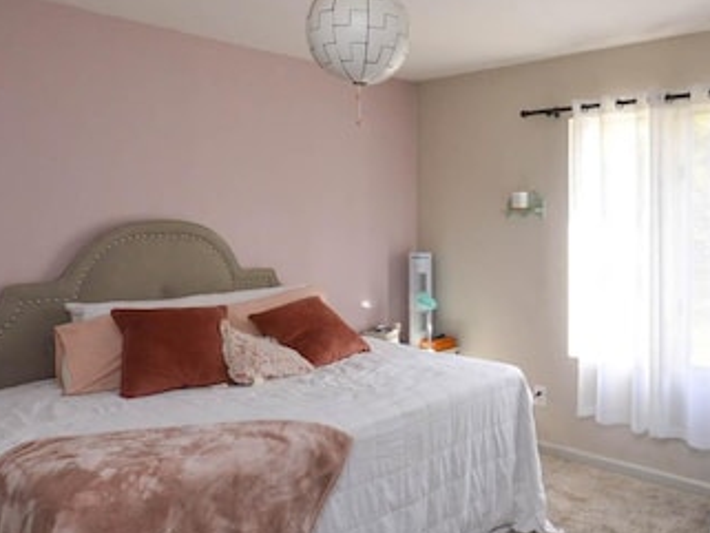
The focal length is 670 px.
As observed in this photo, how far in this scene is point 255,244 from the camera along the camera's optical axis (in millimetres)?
4074

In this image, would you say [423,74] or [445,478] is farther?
[423,74]

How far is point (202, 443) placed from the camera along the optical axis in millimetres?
2334

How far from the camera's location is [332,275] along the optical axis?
4.44 m

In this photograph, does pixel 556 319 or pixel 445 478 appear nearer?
pixel 445 478

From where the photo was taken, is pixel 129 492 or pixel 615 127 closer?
pixel 129 492

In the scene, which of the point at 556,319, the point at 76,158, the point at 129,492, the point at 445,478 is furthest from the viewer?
the point at 556,319

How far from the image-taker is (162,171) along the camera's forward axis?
12.2 feet

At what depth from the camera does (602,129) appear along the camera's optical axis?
3657 mm

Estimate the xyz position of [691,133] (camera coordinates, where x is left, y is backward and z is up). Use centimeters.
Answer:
(-176, -325, 69)

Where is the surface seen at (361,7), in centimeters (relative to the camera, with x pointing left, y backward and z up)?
(-2, -200, 79)

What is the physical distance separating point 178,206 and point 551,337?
90.8 inches

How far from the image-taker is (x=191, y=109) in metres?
3.79

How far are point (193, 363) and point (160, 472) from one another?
1.01 metres

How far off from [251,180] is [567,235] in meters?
1.90

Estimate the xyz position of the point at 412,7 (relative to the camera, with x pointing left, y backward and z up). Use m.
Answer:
(-0.28, -3.10, 1.23)

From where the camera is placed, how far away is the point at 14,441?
2503 millimetres

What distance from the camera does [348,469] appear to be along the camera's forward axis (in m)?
2.49

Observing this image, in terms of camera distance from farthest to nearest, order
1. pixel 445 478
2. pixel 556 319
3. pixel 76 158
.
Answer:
pixel 556 319 → pixel 76 158 → pixel 445 478

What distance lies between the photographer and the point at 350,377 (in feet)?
10.5

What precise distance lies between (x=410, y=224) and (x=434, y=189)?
0.32 metres

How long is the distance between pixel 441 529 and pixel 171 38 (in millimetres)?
2782

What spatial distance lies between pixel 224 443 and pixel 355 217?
2411 millimetres
